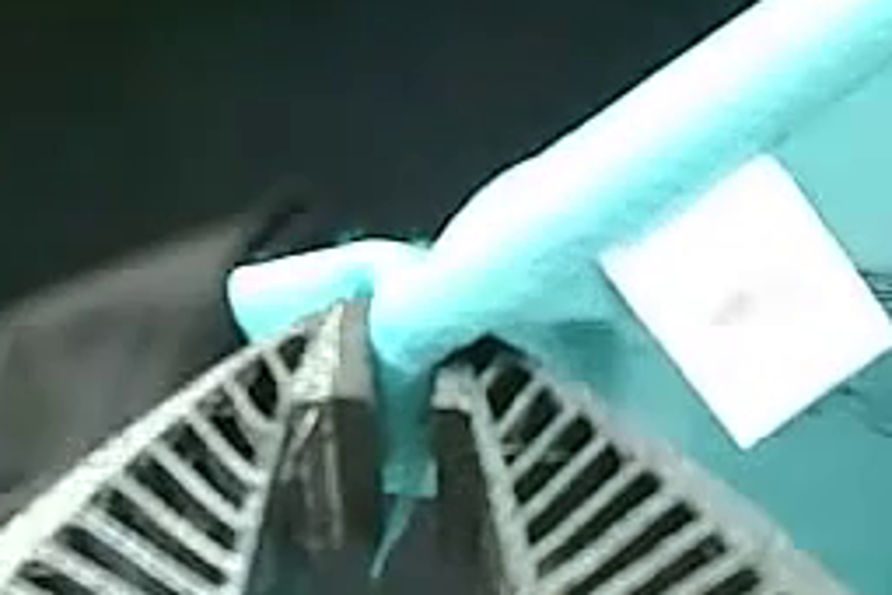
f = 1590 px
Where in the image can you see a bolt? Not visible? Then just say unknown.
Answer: unknown
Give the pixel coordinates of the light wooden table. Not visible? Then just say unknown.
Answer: unknown
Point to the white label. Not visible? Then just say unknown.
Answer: (743, 299)
